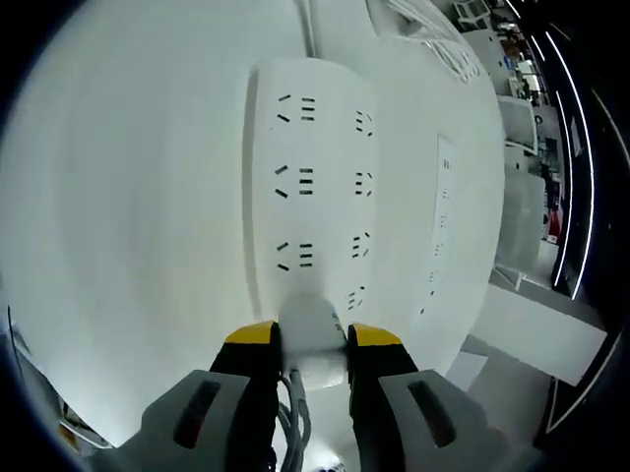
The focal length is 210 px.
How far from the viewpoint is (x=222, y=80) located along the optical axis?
0.343 feet

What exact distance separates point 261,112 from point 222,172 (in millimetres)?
48

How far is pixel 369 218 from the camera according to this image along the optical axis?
15.8 centimetres

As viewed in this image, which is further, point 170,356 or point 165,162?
point 170,356

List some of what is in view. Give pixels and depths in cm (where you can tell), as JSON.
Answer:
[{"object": "white charger", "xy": [313, 344], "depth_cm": 8.5}, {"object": "white power strip", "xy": [320, 187], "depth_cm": 12.9}, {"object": "white desk", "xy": [128, 197]}]

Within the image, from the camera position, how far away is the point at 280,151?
11.9 centimetres

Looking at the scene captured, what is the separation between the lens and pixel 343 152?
0.427 ft

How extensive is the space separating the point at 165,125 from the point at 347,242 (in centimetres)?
15.2

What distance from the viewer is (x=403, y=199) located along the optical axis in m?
0.21

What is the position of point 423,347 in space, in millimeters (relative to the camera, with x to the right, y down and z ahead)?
(241, 249, 365)

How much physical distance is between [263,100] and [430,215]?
0.782 ft

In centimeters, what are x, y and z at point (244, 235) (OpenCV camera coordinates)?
(-4.9, 0.0, 14.0)

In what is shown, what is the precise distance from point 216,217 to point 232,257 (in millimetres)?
30

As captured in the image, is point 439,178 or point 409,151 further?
point 439,178

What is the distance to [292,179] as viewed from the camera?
0.12 meters

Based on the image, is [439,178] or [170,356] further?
[439,178]

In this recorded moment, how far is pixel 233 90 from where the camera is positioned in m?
0.11

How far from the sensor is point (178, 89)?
92mm
